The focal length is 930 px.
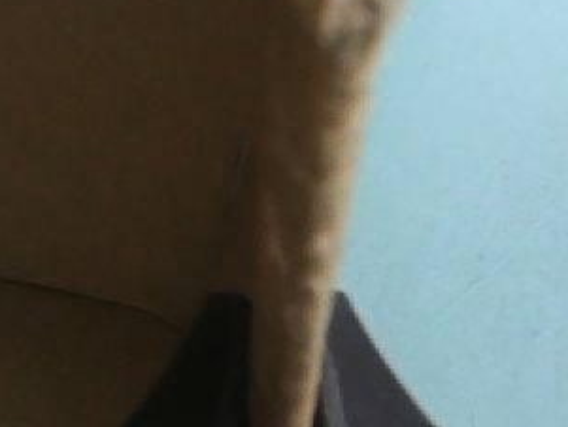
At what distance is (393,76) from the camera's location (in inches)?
12.91

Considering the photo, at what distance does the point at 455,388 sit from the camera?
0.876ft

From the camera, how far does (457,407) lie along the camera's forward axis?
264 mm

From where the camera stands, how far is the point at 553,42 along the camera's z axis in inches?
13.83

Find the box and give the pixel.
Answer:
(99, 63)

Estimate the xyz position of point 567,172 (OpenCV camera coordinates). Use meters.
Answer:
(0.095, -0.014, 0.317)

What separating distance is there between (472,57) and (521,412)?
13.3 cm

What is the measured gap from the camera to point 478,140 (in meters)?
0.32

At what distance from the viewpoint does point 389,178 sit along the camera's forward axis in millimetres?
303

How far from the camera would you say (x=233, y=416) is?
90 millimetres

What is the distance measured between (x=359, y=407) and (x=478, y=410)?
0.596 feet

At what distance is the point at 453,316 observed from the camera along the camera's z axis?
27.9 centimetres

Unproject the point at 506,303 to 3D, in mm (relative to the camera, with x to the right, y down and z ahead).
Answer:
(66, 26, 285)
